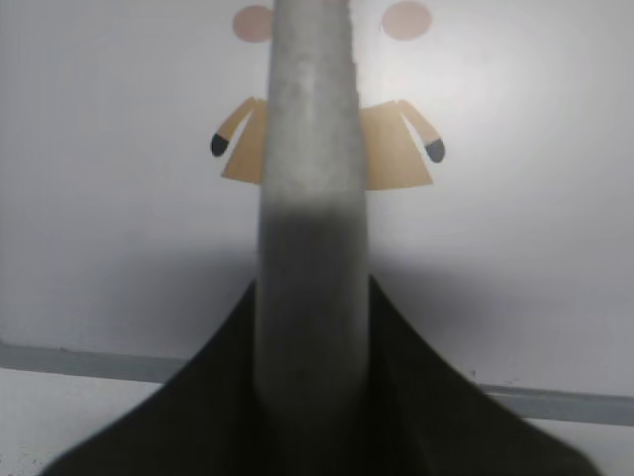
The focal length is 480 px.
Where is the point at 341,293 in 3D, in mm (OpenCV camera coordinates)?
(4, 13, 84)

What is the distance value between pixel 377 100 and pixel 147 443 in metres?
0.10

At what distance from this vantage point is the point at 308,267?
0.08 metres

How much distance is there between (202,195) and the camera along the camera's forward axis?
0.15m

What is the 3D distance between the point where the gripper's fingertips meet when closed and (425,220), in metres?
0.04

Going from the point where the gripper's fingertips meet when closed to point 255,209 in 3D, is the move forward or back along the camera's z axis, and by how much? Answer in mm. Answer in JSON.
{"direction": "forward", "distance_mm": 22}

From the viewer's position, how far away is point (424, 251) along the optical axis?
13.5 centimetres

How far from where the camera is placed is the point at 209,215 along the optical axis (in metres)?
0.15

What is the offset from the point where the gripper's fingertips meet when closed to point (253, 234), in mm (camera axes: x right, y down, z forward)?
(-18, -21, 23)

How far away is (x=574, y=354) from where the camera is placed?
130 millimetres

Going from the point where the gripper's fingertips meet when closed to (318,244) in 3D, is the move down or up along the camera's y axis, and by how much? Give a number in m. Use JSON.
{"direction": "up", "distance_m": 0.021}

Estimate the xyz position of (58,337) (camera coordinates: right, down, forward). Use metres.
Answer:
(-0.084, 0.038, 0.158)

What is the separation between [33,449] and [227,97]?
140mm

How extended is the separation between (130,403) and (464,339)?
0.359 feet

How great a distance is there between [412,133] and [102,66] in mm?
95

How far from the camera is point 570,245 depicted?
0.13 m

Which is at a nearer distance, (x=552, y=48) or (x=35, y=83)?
(x=552, y=48)

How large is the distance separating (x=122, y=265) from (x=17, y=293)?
0.04 m

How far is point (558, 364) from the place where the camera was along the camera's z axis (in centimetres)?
13.1

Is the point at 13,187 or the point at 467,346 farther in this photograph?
the point at 13,187

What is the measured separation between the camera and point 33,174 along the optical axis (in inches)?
6.14

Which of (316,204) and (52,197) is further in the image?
(52,197)

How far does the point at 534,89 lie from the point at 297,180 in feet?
0.25

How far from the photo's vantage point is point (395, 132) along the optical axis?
133 mm

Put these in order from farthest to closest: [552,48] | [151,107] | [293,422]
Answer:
[151,107] > [552,48] > [293,422]

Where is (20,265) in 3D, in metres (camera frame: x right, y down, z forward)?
(-0.097, 0.015, 0.159)

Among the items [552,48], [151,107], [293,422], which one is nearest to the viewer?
[293,422]
